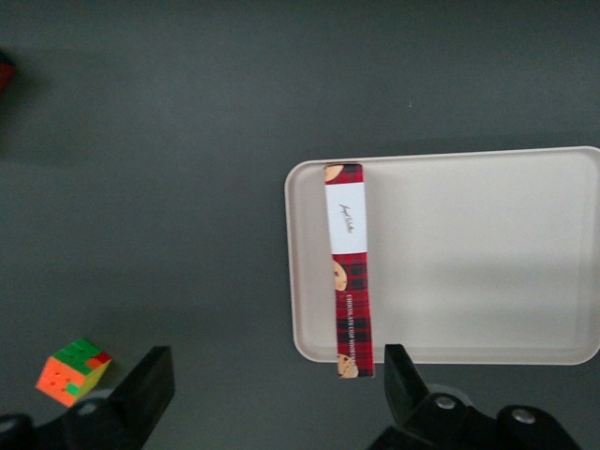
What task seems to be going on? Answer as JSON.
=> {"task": "moving items to or from a tray"}
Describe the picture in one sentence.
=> Black gripper fingers reach over a dark surface holding a pale tray with a long red plaid cookie package across it, and a colourful puzzle cube to the left.
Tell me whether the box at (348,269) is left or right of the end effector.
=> right
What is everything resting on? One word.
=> Table
